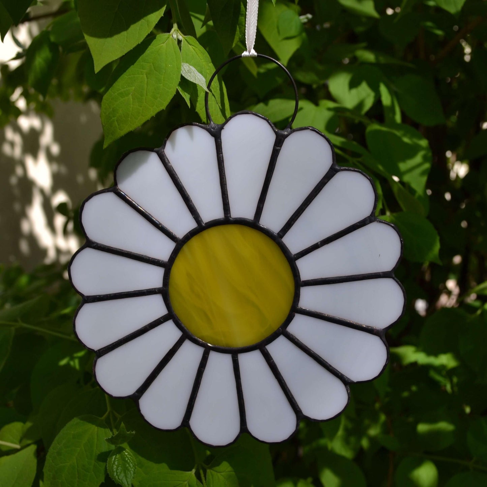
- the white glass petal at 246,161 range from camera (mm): 352
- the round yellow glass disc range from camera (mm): 358
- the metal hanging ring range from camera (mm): 363
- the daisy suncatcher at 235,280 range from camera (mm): 358
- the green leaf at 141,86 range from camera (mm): 337
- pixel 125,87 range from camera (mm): 337
